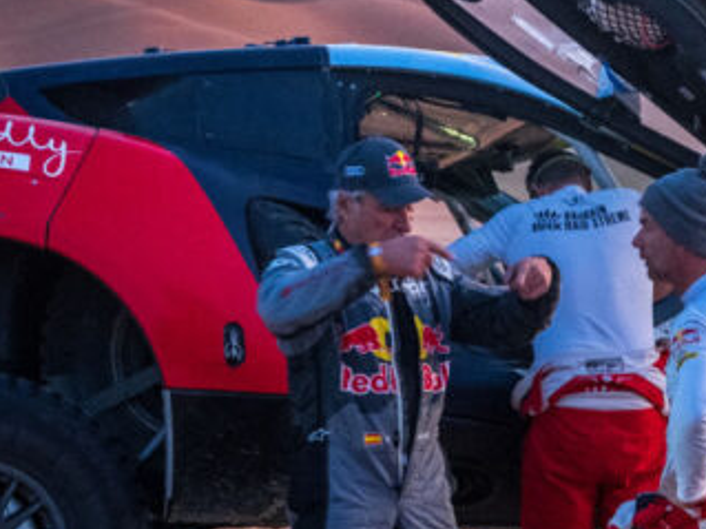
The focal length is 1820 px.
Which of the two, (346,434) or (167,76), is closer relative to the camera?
(346,434)

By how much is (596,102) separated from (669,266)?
1412 millimetres

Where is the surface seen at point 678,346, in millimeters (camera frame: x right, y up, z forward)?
(735, -185, 4076)

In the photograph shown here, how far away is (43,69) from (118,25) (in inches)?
2751

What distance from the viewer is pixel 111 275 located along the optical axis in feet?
16.1

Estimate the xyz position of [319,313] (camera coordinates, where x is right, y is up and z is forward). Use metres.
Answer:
(-0.08, -0.11, 4.18)

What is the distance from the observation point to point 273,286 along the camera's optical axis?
14.1ft

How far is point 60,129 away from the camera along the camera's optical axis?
198 inches

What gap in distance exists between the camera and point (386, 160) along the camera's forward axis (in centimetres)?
433

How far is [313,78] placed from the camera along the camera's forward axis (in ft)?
17.5

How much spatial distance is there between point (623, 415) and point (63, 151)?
169cm

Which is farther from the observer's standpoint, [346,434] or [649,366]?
[649,366]

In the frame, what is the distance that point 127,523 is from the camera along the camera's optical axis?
485 centimetres

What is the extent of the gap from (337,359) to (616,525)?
76cm

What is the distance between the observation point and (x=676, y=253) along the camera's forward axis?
13.9ft

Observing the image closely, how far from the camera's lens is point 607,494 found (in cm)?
507

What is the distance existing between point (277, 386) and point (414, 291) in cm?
66

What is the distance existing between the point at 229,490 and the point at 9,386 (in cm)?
65

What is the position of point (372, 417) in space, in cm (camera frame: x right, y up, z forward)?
(5, -36, 429)

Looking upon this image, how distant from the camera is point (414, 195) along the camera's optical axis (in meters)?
4.32
